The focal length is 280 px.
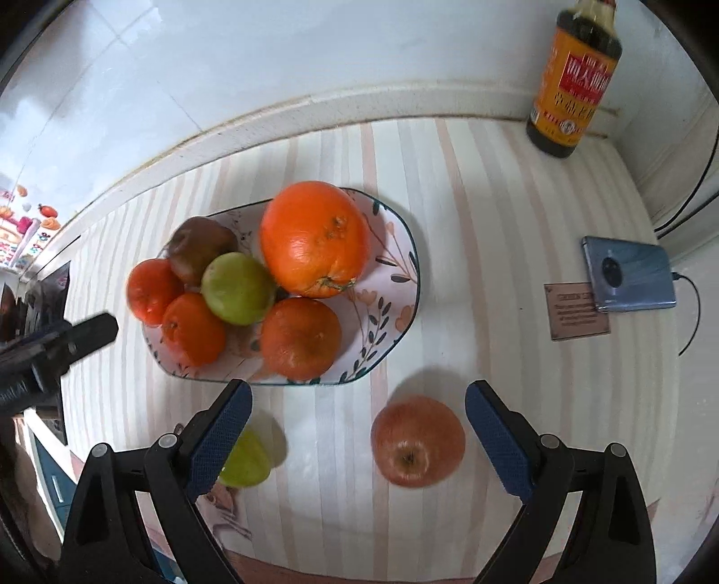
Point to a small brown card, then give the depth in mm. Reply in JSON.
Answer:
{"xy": [578, 310], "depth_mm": 187}

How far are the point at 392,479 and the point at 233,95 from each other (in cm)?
37.4

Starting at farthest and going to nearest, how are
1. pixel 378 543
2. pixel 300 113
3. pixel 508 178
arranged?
1. pixel 300 113
2. pixel 508 178
3. pixel 378 543

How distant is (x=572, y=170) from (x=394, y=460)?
0.330 m

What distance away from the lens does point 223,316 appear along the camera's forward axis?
184 mm

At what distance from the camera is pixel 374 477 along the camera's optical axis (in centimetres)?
19.0

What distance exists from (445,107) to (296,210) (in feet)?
0.737

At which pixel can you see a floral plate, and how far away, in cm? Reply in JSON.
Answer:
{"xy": [396, 252], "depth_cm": 20.4}

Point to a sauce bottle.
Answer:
[573, 77]

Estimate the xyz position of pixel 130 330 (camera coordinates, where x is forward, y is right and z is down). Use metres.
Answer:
(0.267, -0.291, 0.032)

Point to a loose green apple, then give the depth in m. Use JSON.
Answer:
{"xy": [247, 463], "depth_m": 0.172}

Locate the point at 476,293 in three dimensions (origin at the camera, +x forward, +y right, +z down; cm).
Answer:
(20.7, 9.4, -1.0)

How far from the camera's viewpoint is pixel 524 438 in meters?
0.067

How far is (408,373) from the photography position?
0.204m

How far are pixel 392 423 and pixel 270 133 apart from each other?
0.321 meters

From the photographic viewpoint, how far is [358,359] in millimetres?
192

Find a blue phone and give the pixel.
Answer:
[629,274]

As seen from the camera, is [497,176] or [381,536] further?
[497,176]

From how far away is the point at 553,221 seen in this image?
0.206 meters

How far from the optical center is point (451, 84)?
21.1 centimetres

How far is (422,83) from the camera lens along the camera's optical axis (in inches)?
8.54

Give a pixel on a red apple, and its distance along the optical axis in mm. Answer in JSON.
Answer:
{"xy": [418, 440], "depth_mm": 138}

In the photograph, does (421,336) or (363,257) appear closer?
(363,257)
